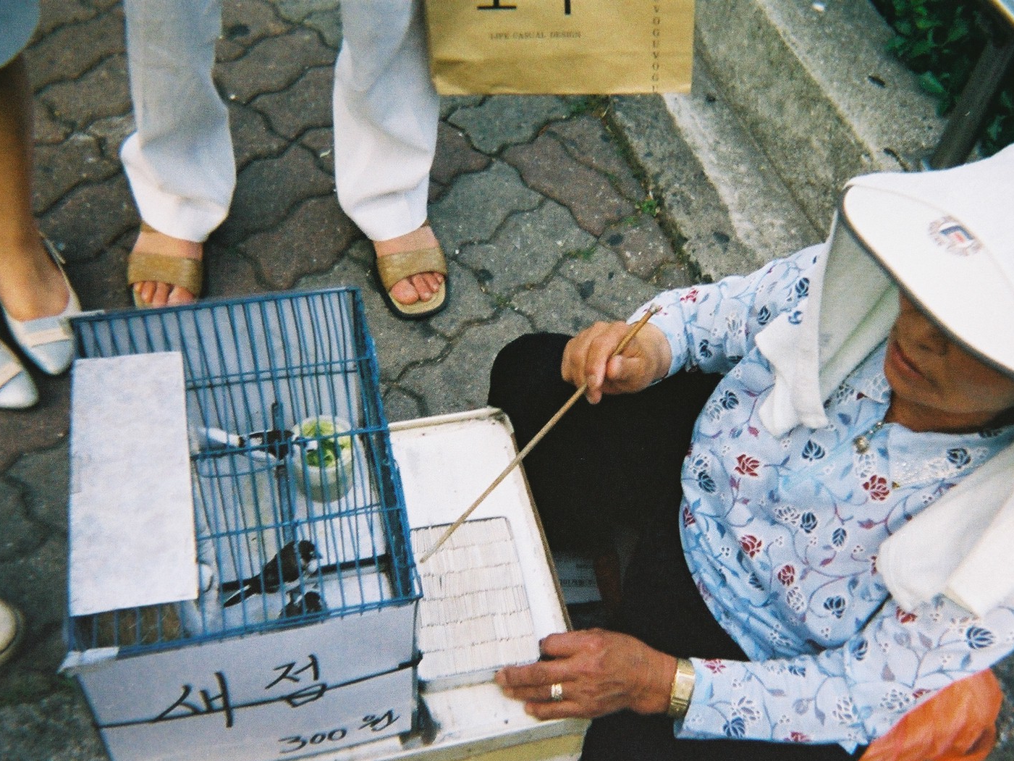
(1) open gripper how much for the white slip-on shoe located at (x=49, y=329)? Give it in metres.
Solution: Looks like 0.09 m.
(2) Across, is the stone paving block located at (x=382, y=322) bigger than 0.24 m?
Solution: No.
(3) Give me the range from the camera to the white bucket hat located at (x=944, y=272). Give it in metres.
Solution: Maybe 0.91 m.
